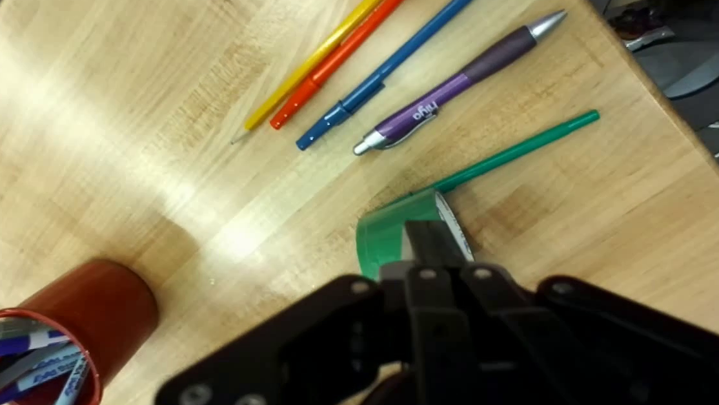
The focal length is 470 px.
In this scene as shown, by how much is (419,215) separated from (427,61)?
9.4cm

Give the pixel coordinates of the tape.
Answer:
(378, 238)

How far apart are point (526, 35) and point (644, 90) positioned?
0.248ft

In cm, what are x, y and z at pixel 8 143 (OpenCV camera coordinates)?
(-25.9, -4.4, 34.1)

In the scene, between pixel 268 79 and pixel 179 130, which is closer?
pixel 268 79

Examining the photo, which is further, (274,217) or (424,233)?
(274,217)

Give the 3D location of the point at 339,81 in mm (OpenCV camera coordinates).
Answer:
(-12, -74, 290)

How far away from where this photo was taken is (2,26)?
0.311 meters

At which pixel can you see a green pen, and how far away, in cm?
[514,154], 28.4 cm

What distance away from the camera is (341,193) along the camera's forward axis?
0.316m

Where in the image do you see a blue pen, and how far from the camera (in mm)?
(395, 60), 274 mm

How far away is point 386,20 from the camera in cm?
27.4

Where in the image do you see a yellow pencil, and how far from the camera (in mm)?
[317,57], 280 mm

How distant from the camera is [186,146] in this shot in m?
0.321

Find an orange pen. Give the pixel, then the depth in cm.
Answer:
(349, 50), 27.6 cm

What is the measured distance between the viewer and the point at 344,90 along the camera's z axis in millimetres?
291

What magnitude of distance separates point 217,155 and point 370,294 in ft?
0.766

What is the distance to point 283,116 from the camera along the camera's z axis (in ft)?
0.966

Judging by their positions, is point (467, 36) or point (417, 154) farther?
point (417, 154)

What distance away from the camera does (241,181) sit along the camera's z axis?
323mm

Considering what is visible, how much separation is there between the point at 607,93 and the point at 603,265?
0.356 ft

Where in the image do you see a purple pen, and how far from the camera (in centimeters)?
(455, 89), 27.1 centimeters

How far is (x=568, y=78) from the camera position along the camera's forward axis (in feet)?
0.891
